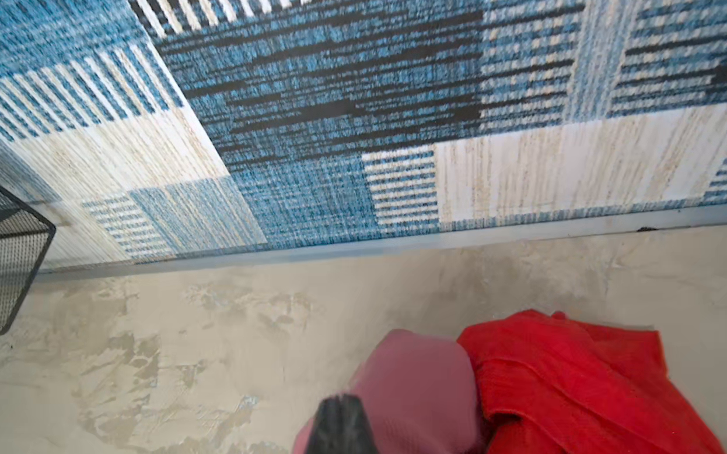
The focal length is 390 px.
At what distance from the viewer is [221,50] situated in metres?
0.301

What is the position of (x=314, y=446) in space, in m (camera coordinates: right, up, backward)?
(-0.010, -0.040, -0.079)

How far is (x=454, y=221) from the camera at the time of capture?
453mm

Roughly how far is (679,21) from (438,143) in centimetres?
18.6

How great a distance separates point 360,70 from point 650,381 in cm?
30.7

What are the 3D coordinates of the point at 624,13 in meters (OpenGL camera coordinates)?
(0.181, 0.141, -0.279)

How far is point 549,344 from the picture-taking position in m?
0.290

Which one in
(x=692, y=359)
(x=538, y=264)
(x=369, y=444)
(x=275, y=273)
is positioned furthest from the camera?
(x=275, y=273)

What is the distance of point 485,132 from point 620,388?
0.207 meters

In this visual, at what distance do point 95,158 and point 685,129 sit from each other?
1.824 feet

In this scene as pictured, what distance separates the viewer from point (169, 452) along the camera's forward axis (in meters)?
0.364

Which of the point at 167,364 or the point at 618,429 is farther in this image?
the point at 167,364

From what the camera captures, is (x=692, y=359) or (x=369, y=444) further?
(x=692, y=359)

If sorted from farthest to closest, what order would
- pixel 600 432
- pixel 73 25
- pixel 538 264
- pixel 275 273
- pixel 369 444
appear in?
pixel 275 273 > pixel 538 264 > pixel 73 25 > pixel 600 432 > pixel 369 444

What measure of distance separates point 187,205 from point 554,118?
1.271 ft

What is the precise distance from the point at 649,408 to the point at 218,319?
378 millimetres

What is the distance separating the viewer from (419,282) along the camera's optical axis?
411 mm

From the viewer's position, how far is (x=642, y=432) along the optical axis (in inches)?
10.17

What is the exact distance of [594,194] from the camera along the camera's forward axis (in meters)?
0.417

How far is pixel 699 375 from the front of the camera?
0.325 m

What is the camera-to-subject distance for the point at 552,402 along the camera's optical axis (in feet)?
0.892

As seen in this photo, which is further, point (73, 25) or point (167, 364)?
point (167, 364)

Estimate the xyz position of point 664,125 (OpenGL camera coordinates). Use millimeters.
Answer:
(256, 83, -350)
